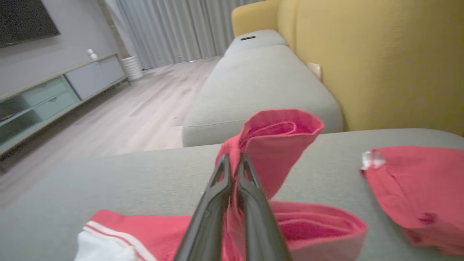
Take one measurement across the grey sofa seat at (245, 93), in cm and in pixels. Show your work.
Physical span ≈ 51.1 cm
Edge pixels: (195, 99), (324, 86)
Span in pixels = √((324 − 195)² + (99 − 86)²) = 130 px
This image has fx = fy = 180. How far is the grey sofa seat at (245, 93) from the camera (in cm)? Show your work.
Depth = focal length × physical span ÷ span in pixels = 180 × 51.1 ÷ 130 = 70.8 cm
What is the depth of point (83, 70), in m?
2.06
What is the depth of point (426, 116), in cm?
43.7
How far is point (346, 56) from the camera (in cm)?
54.6
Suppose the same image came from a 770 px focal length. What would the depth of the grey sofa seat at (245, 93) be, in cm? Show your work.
Depth = focal length × physical span ÷ span in pixels = 770 × 51.1 ÷ 130 = 302.7 cm
